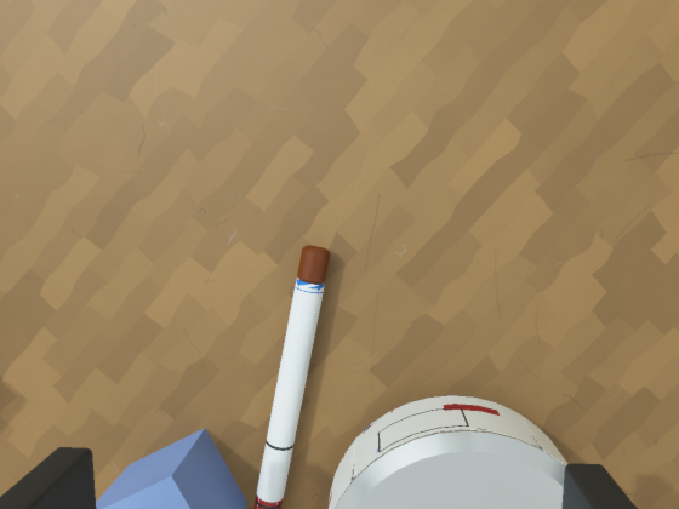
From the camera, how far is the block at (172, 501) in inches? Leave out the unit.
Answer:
6.1
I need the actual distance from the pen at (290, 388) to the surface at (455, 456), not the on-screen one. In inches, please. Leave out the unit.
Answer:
2.2
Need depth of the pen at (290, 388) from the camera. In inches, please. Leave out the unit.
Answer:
6.8
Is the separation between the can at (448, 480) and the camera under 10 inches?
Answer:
yes
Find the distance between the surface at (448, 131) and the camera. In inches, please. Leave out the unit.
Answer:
6.6
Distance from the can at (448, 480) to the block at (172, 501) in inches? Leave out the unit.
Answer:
3.2
